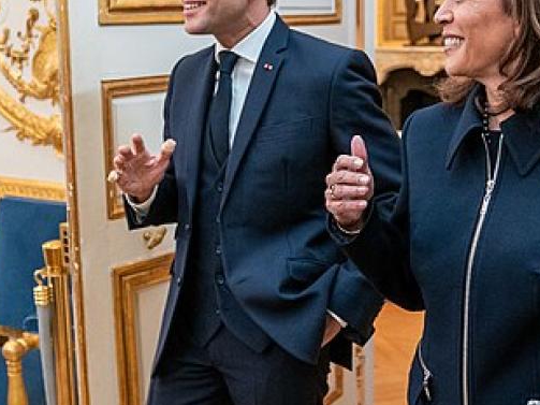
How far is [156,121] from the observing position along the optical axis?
2432mm

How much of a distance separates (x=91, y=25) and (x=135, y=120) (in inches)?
10.9

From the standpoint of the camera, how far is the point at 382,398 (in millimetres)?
3903

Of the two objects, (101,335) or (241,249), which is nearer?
(241,249)

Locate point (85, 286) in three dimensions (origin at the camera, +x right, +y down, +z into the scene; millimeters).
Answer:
(-428, 194, 2291)

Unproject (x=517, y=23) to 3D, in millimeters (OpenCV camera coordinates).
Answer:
(332, -240, 1310)

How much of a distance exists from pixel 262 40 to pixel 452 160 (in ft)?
2.42

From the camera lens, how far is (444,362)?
142 cm

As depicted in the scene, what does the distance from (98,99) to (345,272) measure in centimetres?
71

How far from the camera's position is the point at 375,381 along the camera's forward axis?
161 inches

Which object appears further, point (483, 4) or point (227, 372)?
point (227, 372)

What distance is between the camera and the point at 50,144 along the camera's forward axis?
10.9 feet

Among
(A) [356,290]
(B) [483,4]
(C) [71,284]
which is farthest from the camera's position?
(C) [71,284]

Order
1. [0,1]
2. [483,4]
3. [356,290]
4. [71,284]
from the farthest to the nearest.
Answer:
[0,1] → [71,284] → [356,290] → [483,4]

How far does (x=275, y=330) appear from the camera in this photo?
6.35ft

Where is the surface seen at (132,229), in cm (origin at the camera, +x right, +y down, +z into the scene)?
(-30, 6, 215)

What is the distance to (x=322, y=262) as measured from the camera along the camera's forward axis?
78.3 inches

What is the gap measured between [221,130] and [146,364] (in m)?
0.78

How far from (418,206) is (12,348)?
1.61 meters

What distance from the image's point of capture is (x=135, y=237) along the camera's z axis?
8.01ft

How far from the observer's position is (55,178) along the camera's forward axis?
3.36 m

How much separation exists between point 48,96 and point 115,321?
3.75ft

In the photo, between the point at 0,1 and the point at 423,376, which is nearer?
the point at 423,376
